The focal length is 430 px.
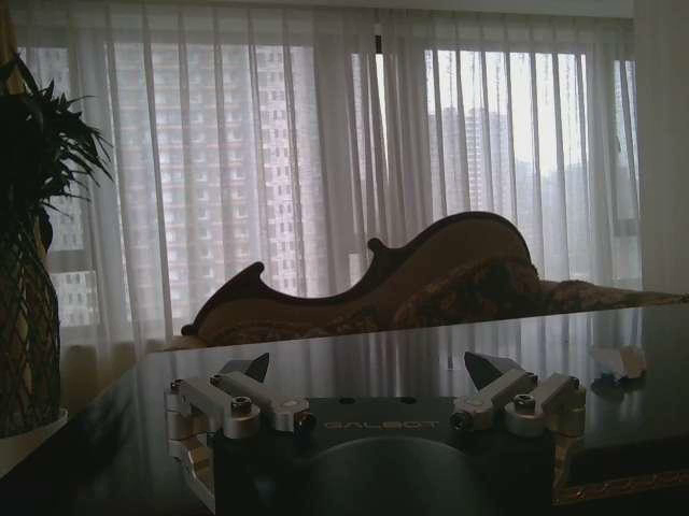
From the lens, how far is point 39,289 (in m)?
1.670

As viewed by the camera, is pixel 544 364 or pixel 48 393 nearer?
pixel 544 364

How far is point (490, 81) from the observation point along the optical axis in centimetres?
271.4

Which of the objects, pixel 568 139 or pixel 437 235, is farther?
pixel 568 139

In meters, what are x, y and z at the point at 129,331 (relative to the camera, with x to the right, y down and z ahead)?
(-1.211, 0.389, 2.367)

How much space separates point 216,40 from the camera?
2.387 metres

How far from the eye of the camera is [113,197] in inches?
91.94

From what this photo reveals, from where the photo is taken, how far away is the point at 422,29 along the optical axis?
2.627 metres

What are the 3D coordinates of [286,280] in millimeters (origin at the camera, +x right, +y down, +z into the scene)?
(-345, 102, 2498)

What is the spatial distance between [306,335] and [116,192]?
1.457 meters

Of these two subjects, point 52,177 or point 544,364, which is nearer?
point 544,364

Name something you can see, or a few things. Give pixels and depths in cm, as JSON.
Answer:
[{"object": "wad", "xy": [622, 362], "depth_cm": 44.6}]

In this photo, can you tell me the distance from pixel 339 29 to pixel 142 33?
1109mm

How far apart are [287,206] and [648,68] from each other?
2101 millimetres

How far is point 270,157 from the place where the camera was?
2458 millimetres

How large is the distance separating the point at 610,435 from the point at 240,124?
2.438 metres

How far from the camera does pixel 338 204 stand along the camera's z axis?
2544 mm

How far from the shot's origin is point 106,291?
92.52 inches
